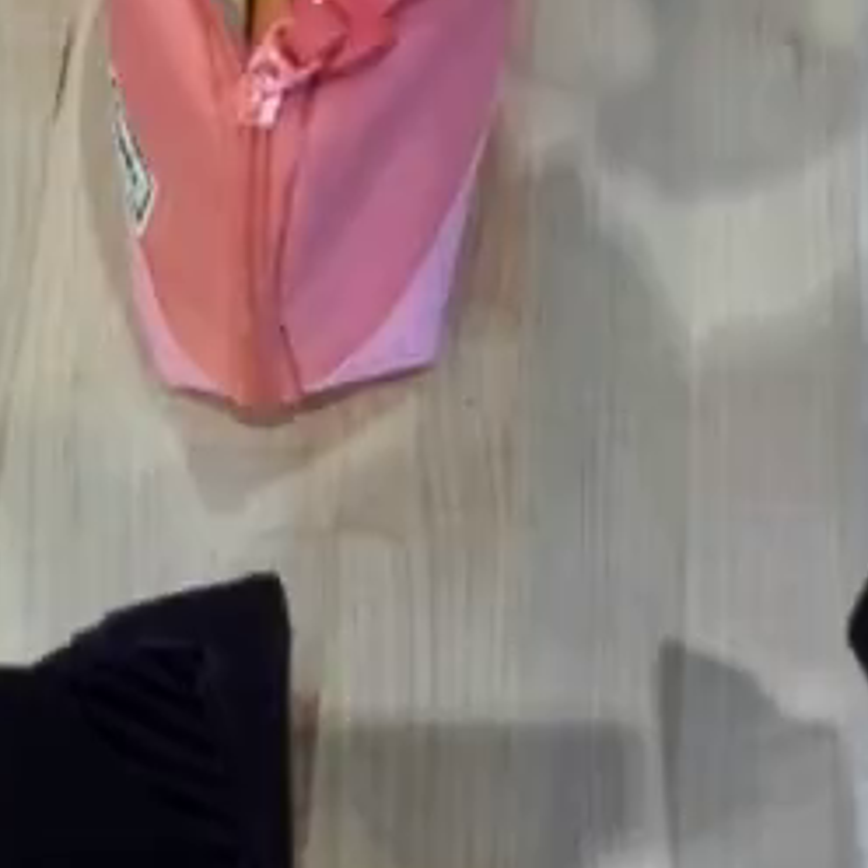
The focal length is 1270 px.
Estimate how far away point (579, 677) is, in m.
0.326
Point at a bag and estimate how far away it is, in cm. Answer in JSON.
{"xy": [299, 141], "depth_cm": 26.6}
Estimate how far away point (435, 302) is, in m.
0.328
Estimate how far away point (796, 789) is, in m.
0.318
